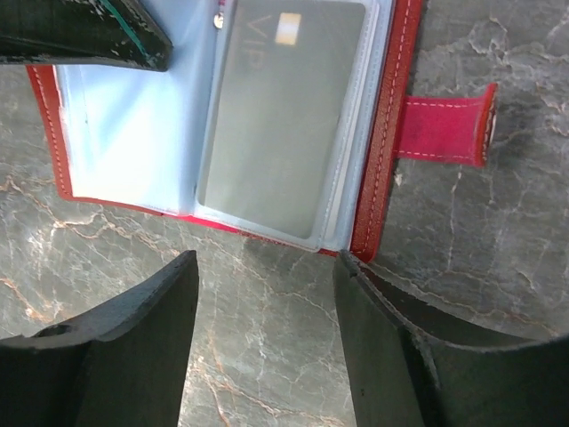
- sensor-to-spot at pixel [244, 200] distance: 6 in
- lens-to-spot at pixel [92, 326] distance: 3 in
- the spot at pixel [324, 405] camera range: 6 in
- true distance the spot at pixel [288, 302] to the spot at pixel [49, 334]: 4 in
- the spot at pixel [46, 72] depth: 6 in
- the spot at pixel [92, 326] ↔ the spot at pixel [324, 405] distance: 5 in
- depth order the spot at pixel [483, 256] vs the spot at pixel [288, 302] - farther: the spot at pixel [288, 302]
